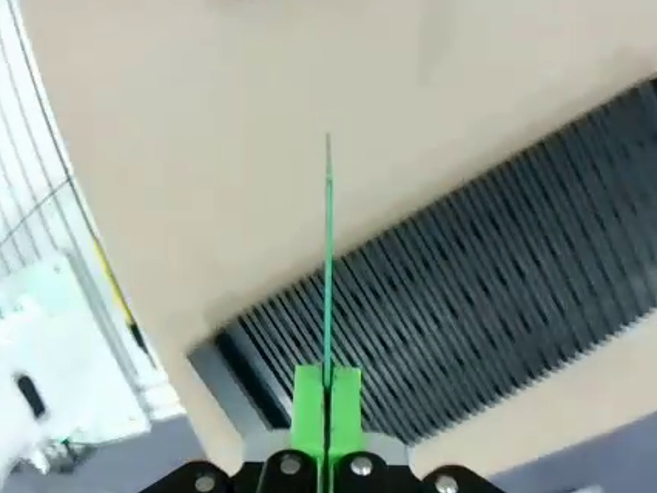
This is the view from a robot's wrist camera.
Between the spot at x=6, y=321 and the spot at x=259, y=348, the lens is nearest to the spot at x=259, y=348.
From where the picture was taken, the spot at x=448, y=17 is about 16 inches away.
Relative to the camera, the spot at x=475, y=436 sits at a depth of 19 inches.
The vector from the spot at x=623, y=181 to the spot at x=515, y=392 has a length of 8 inches.
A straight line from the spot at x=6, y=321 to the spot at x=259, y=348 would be 15 inches long.
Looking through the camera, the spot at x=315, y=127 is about 17 inches away.
